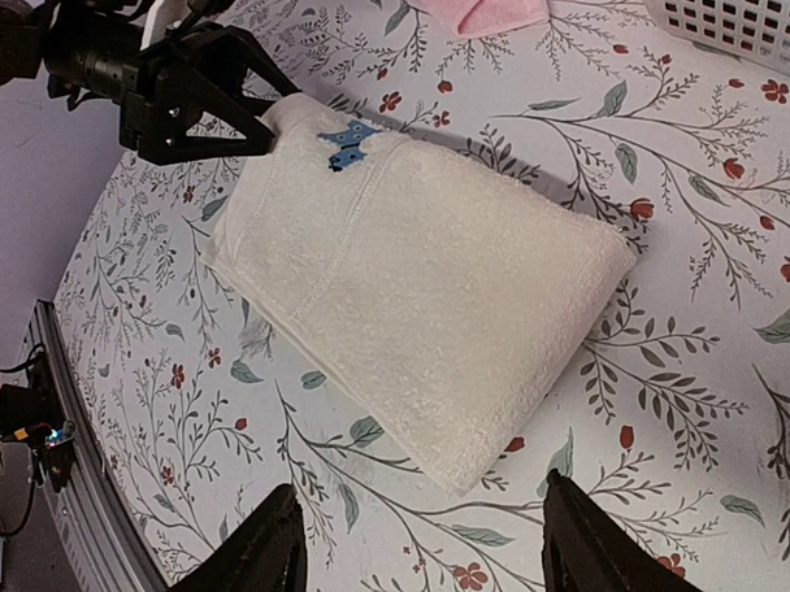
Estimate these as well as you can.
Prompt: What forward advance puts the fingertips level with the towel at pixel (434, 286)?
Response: ~12.0 cm

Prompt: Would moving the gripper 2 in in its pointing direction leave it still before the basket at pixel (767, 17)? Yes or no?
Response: Yes

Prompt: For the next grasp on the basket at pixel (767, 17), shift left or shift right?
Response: Right

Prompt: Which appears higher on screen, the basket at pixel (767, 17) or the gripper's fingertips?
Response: The basket at pixel (767, 17)

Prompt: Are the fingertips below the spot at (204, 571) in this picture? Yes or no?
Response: No

